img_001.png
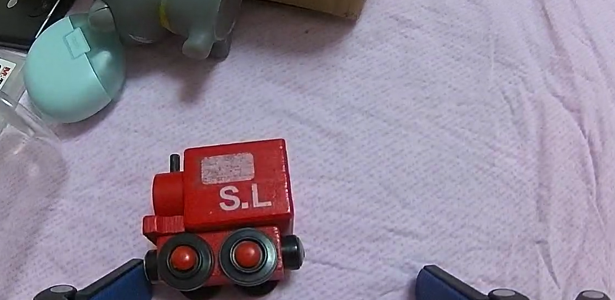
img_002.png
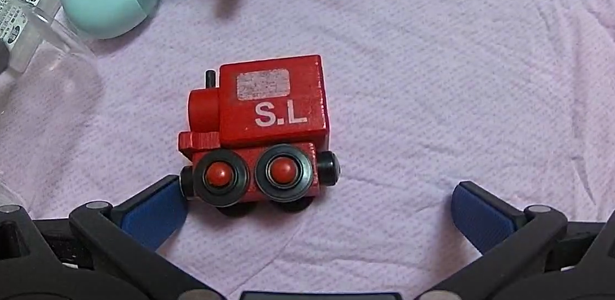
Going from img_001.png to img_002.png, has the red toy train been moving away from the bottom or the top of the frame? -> the bottom
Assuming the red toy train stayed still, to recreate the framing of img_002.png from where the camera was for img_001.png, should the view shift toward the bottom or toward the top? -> toward the bottom
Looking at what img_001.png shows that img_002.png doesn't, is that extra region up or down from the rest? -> up
